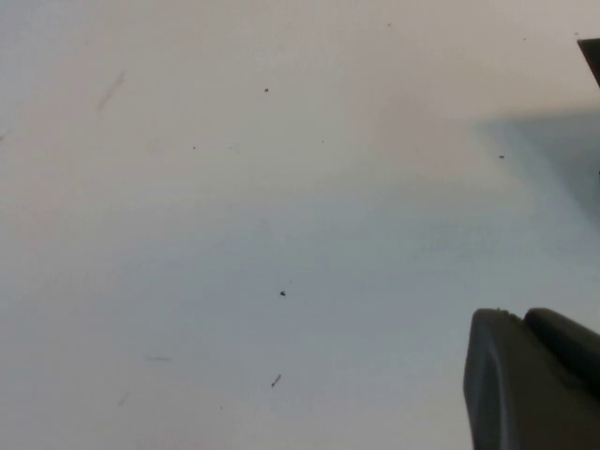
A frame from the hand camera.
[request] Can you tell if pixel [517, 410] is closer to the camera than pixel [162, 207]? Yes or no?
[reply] yes
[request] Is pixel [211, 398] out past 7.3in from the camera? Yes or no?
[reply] yes
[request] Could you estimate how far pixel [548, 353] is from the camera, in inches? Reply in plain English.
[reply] 3.7in.
